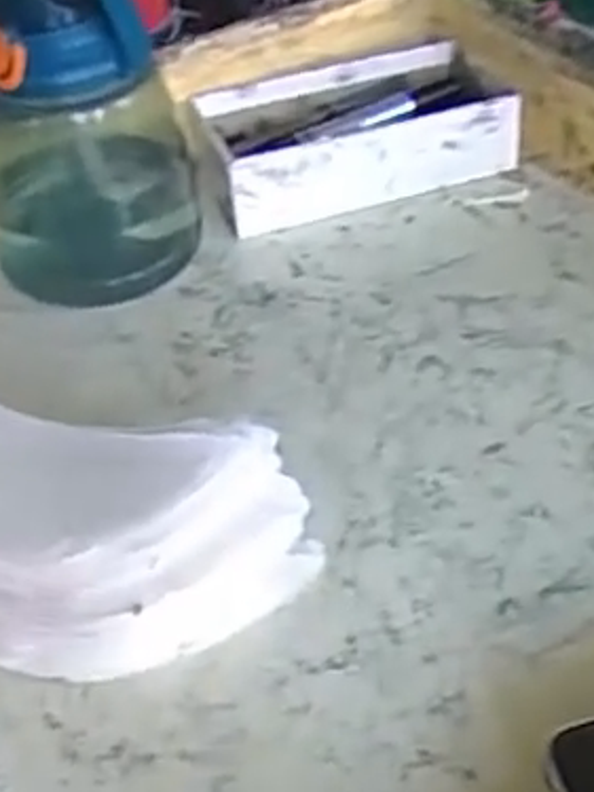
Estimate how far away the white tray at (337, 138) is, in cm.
75.6
